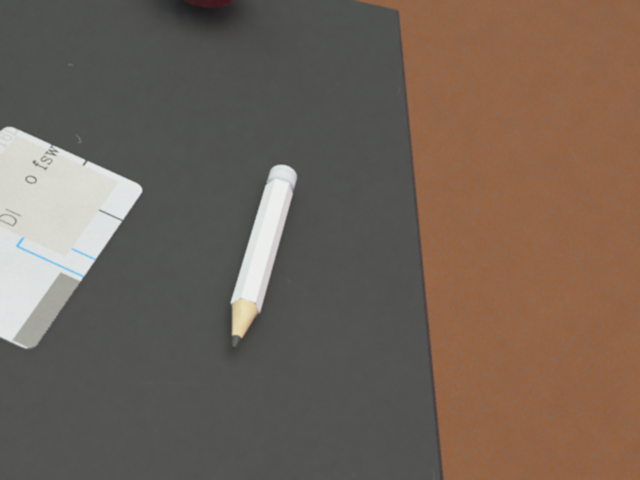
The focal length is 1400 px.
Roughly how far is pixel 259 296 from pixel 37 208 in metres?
0.081

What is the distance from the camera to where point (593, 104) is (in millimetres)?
1943

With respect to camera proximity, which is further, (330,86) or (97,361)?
(330,86)

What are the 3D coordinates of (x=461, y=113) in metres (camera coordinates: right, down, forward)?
(0.187, -0.167, 1.845)

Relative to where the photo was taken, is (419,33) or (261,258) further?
(419,33)

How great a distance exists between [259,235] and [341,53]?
129 mm

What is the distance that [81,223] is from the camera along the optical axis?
18.57 inches

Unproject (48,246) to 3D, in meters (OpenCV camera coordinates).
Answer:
(-0.089, 0.002, 0.460)

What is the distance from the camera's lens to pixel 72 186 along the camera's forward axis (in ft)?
1.582

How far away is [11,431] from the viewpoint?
1.340ft

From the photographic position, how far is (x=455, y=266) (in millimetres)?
1639

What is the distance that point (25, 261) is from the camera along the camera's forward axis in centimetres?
45.3

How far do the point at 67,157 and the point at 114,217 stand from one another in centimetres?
3.1

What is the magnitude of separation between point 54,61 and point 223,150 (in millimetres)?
73

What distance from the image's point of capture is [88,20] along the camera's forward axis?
54.8 cm

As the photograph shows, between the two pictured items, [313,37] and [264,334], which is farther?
[313,37]

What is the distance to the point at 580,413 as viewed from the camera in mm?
1533
